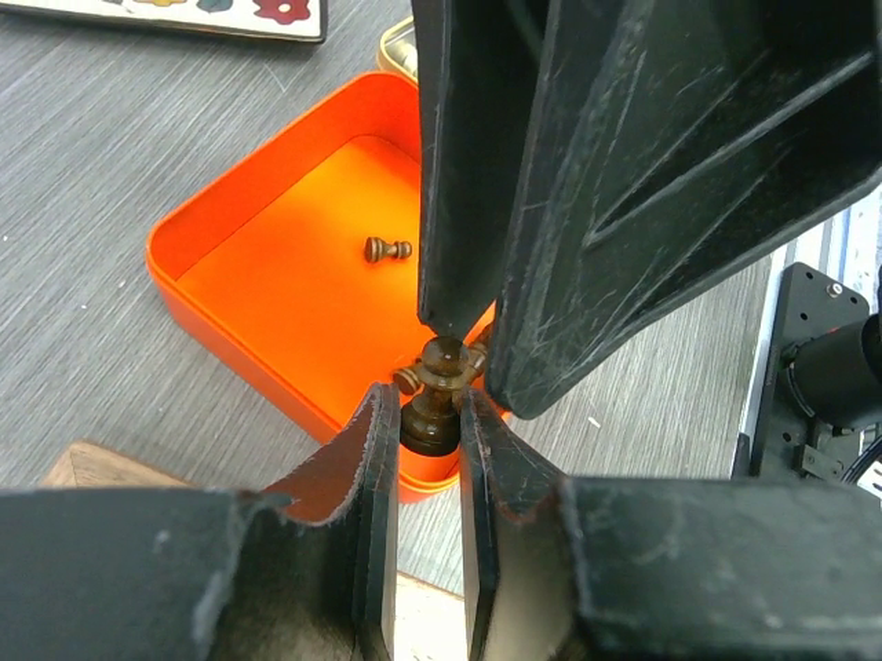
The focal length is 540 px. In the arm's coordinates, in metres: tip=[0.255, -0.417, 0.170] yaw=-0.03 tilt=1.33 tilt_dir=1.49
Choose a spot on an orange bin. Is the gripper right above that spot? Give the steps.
Orange bin: at (258, 267)
Going straight down, the gripper lands at: (430, 399)
Error right in the image: about -0.073 m
Error up in the image: about 0.121 m
Image right, in the arm's axes = (cos(yaw), sin(yaw)) = (cos(-0.03), sin(-0.03)) = (1.000, -0.030)
Image up, in the arm's axes = (-sin(yaw), cos(yaw)) = (0.030, 1.000)
Move = error right * image right + error up * image up = -0.073 * (1.000, -0.030) + 0.121 * (0.030, 1.000) = (-0.069, 0.123) m
Target = tip + move = (0.255, -0.417) + (-0.069, 0.123) = (0.186, -0.294) m
Distance to move = sqrt((-0.069)^2 + 0.123^2) = 0.141 m
Lined up (within 0.02 m)? 0.141 >= 0.02, so no
